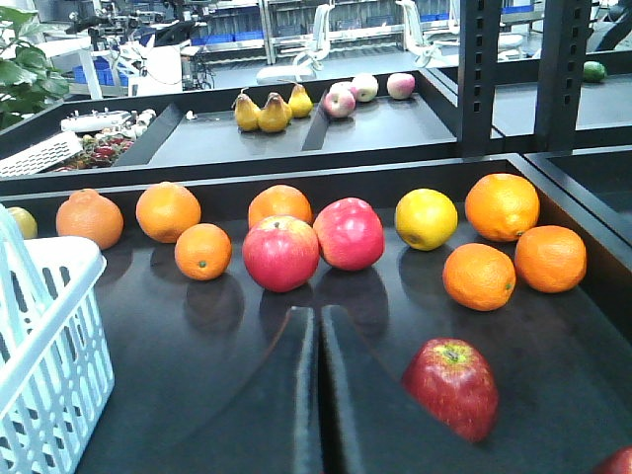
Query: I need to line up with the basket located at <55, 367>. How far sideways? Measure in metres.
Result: left: 0.186 m
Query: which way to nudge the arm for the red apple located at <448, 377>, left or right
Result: right
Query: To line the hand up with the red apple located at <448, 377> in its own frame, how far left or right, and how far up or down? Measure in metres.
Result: right: 0.100 m and down: 0.166 m
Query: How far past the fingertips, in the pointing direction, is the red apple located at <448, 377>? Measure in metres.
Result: about 0.194 m
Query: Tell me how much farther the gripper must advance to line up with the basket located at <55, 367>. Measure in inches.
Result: about 7.8 in
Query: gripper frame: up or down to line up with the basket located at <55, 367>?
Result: down
